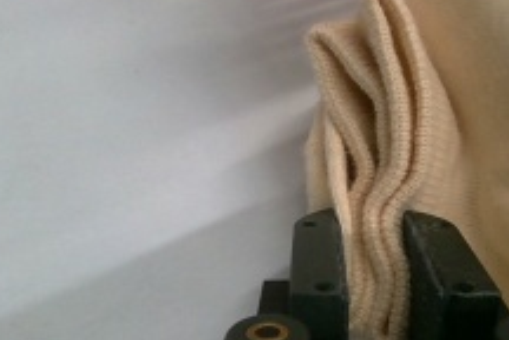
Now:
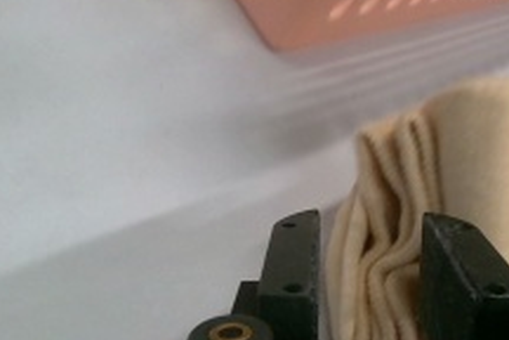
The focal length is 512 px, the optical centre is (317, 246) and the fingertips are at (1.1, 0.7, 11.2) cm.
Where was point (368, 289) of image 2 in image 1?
[362, 226]
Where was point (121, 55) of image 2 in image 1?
out of view
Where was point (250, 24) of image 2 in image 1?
out of view
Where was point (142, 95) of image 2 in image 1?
[107, 32]
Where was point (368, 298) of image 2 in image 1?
[362, 237]
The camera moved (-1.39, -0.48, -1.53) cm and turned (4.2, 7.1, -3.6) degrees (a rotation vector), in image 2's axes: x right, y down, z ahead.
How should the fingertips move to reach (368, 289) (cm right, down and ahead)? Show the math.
Same point in image 1: (362, 226)
Lens distortion: small
Corrected for the turn = (362, 226) rotated by (-4.2, -7.1, 3.6) degrees = (298, 264)
Parallax in x = 298 - 368 = -70 px
Pixels from centre = 298 - 317 = -19 px
Depth = (focal length * move right - pixels from centre * move ahead) / parallax = (512 * (-1.39) - (-19) * (-1.53)) / (-70) = (-711.68 - 29.07) / (-70) = -740.75 / (-70) = 10.6 cm
Right of the camera = (x - centre x) * depth / focal length = (368 - 317) * 10.6 / 512 = 1.1 cm
Down from the camera = (y - centre y) * depth / focal length = (289 - 246) * 10.6 / 512 = 0.9 cm
Offset = (right, down, depth) - fingertips = (1.1, 0.9, 10.6) - (1.1, 0.7, 11.2) = (0.0, 0.2, -0.6) cm
Between the fingers? yes
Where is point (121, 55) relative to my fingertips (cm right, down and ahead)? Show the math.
Same point in image 1: out of view, so can't triangulate
Estimated depth: about 12.6 cm
Right of the camera = (x - centre x) * depth / focal length = (121 - 317) * 12.6 / 512 = -4.8 cm
Down from the camera = (y - centre y) * depth / focal length = (55 - 246) * 12.6 / 512 = -4.7 cm
Offset = (right, down, depth) - fingertips = (-4.8, -4.7, 12.6) - (1.1, 0.7, 11.2) = (-5.9, -5.4, 1.4) cm
Between the fingers? no
